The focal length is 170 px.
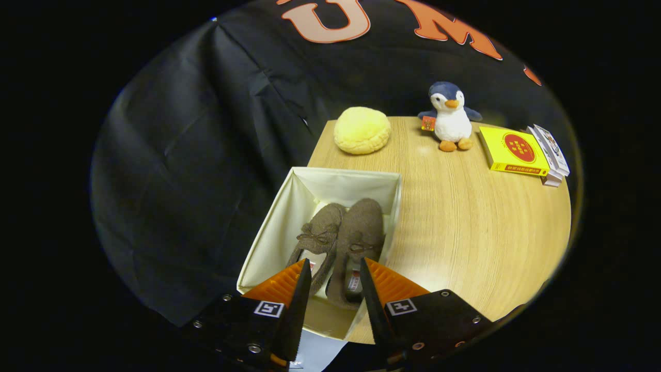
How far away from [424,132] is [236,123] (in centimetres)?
72.8

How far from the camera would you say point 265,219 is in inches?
10.27

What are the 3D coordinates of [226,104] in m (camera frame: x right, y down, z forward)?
(-0.440, -0.411, 0.492)

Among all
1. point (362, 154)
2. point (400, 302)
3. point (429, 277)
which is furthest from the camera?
point (362, 154)

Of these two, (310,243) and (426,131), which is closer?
(310,243)

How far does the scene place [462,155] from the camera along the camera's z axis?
375 millimetres

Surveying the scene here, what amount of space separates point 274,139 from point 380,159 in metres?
0.551

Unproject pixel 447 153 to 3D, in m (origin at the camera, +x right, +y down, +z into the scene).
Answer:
(0.324, -0.130, 0.396)

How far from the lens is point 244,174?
674 millimetres

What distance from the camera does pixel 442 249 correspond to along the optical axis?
0.283 metres

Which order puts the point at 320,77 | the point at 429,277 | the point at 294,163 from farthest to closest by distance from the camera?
1. the point at 294,163
2. the point at 320,77
3. the point at 429,277

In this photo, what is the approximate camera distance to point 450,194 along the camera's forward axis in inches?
13.35

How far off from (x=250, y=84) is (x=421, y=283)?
0.957 metres

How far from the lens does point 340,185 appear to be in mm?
291

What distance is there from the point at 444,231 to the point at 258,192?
754 mm

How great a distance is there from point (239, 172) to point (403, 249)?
0.688 meters

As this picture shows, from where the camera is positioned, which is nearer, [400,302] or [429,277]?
[400,302]

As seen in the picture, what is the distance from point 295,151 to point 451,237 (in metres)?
0.838

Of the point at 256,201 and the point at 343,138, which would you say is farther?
the point at 256,201

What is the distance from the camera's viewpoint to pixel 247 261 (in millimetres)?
229

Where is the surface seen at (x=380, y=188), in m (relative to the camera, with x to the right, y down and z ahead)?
(0.072, -0.008, 0.263)

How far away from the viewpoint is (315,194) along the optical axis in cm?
35.4

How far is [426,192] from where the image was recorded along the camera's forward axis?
14.34 inches
